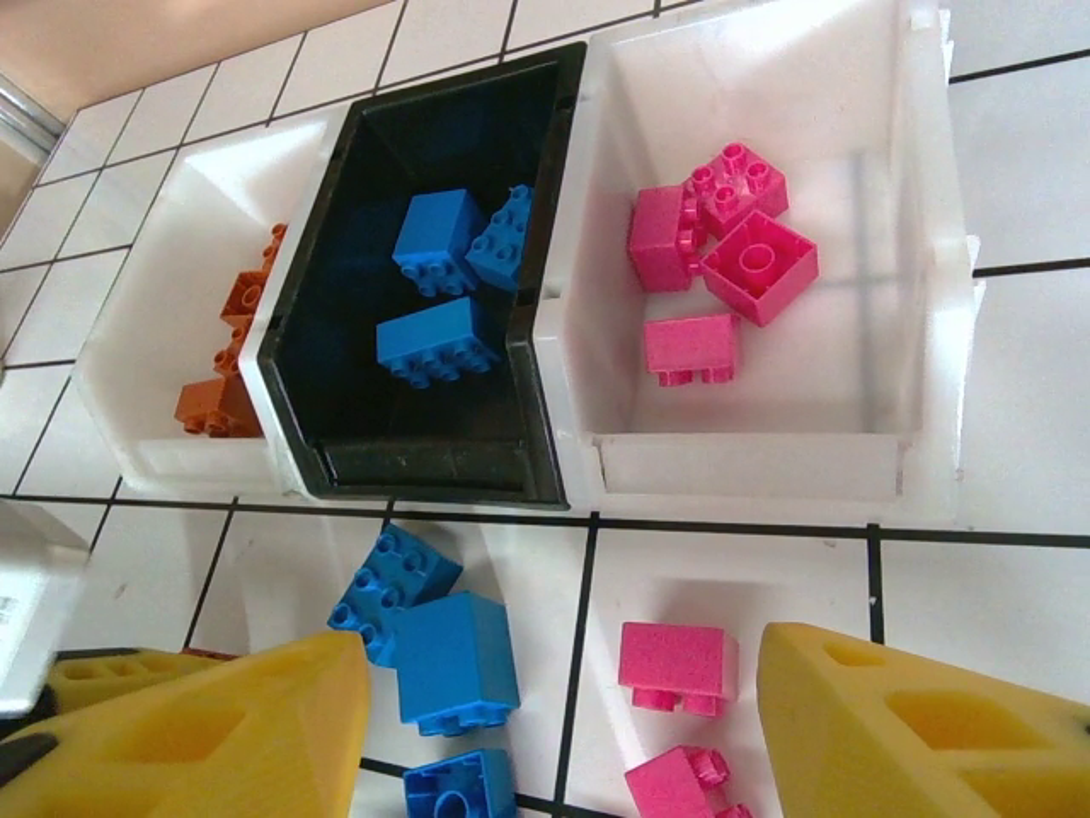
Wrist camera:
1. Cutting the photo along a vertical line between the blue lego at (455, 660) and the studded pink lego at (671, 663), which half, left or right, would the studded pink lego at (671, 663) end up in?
Right.
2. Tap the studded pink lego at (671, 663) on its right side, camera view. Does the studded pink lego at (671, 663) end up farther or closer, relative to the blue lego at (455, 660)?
Closer.
